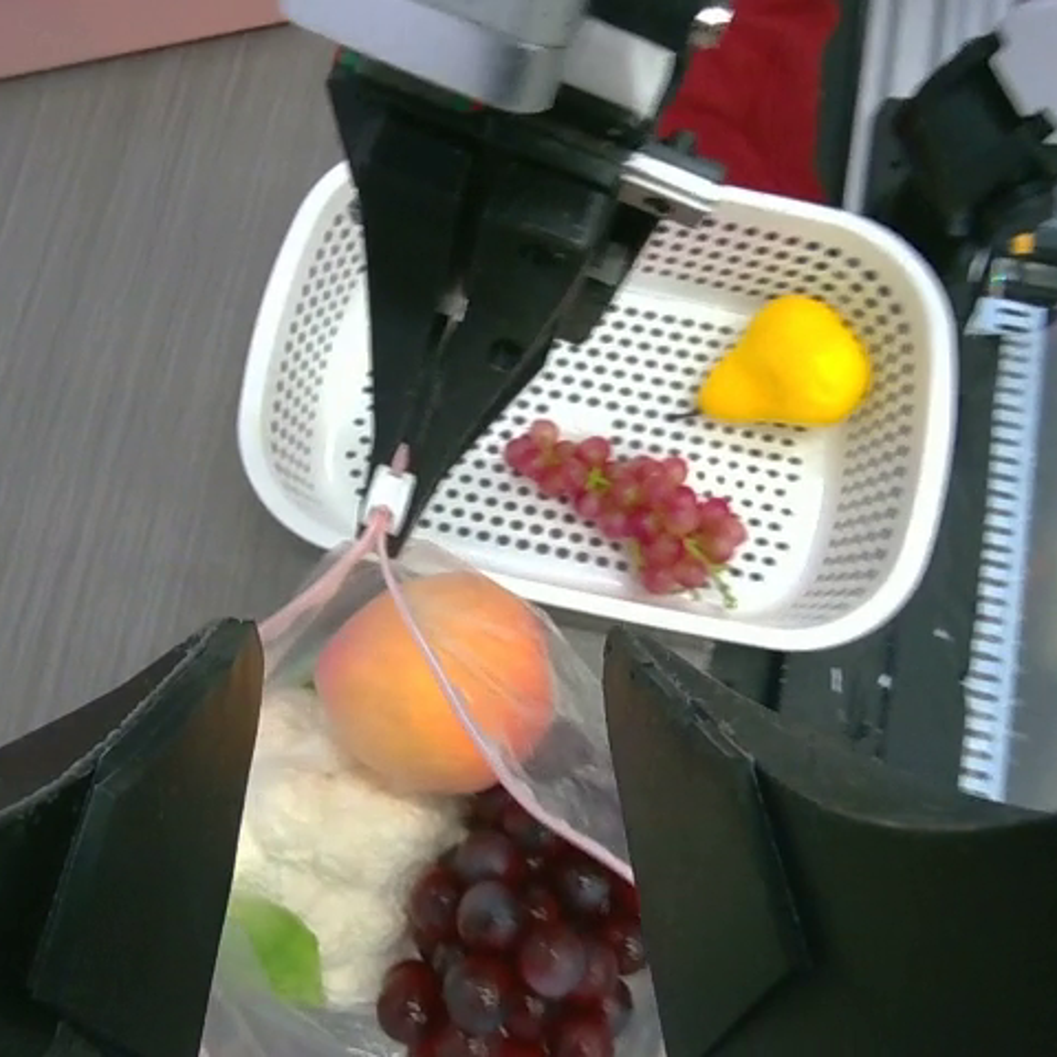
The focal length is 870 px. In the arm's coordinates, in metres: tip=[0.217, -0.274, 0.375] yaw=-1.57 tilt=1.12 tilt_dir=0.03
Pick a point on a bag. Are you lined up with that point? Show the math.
Bag: pixel (430, 738)
Where the gripper would land if lowered straight down: (459, 683)
Error right in the picture ≈ -0.010 m
Error up in the picture ≈ -0.015 m
Picture right, in the arm's axes = (cos(yaw), sin(yaw)) = (cos(-1.57), sin(-1.57)) = (0.001, -1.000)
Picture up, in the arm's axes = (-sin(yaw), cos(yaw)) = (1.000, 0.001)
Move = error right · picture right + error up · picture up = -0.010 · (0.001, -1.000) + (-0.015) · (1.000, 0.001) = (-0.015, 0.010) m
New position = tip + move = (0.217, -0.274) + (-0.015, 0.010) = (0.202, -0.264) m
Length of the move = √((-0.015)² + 0.010²) = 0.018 m
Lined up (within 0.02 m)? 0.018 < 0.02, so yes
